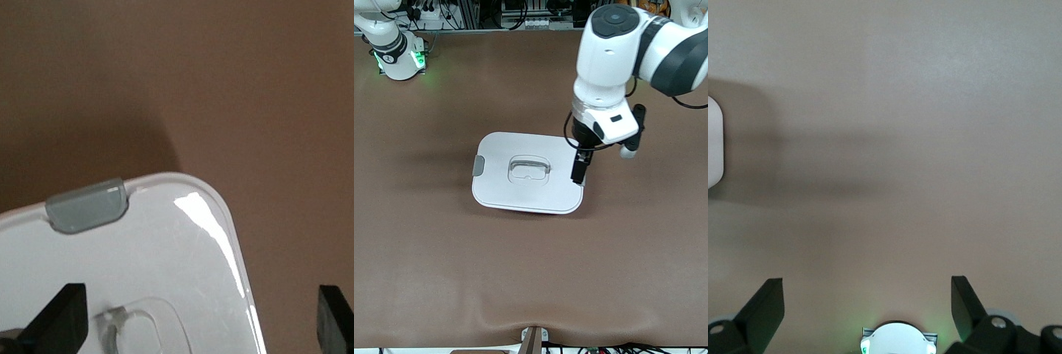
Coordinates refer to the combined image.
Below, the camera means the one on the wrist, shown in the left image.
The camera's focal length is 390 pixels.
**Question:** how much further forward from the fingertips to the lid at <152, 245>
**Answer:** 18.2 cm

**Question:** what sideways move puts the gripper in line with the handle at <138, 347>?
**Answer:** left: 7.1 cm

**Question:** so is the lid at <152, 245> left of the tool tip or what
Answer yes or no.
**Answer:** yes

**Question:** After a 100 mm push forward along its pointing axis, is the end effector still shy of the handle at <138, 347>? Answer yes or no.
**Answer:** yes

